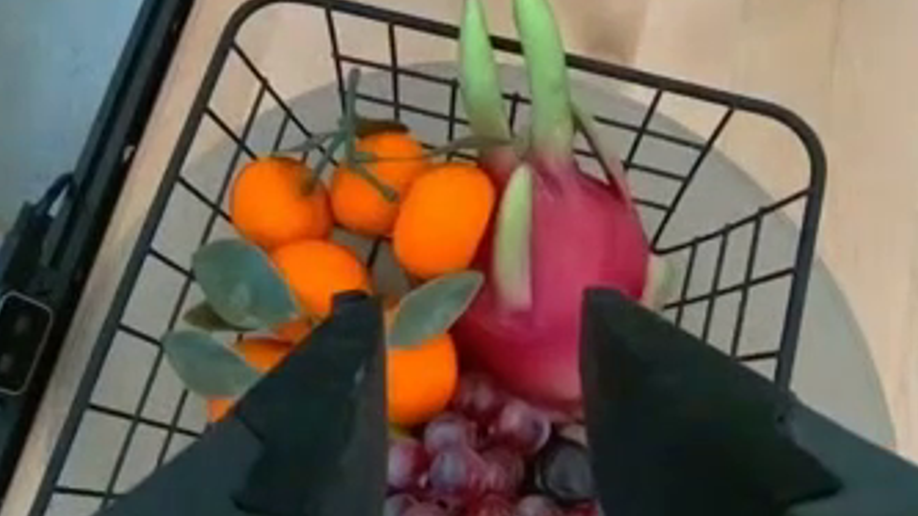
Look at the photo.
measured depth of the pink radish at (x=558, y=258)	32.3 centimetres
the pink radish at (x=558, y=258) side-to-side offset	Right 5.6 centimetres
